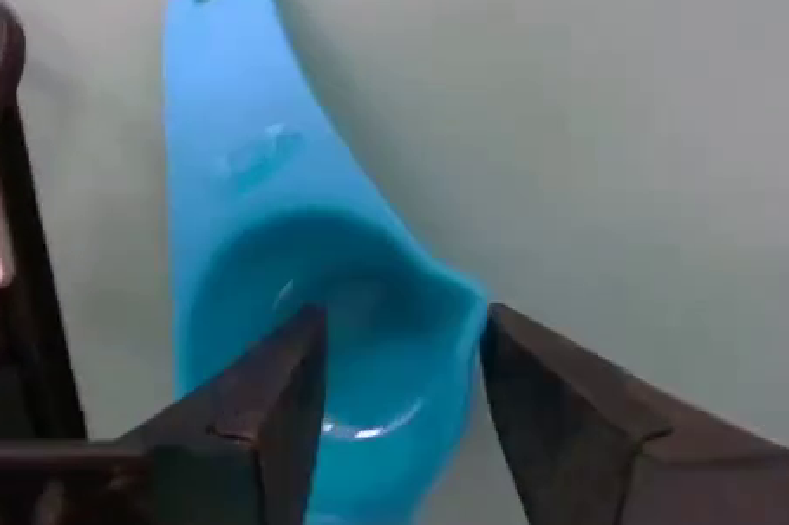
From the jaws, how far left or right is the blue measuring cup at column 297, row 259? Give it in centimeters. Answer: left: 2.2 cm
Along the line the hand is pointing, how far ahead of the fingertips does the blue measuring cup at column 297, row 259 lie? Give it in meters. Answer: approx. 0.017 m
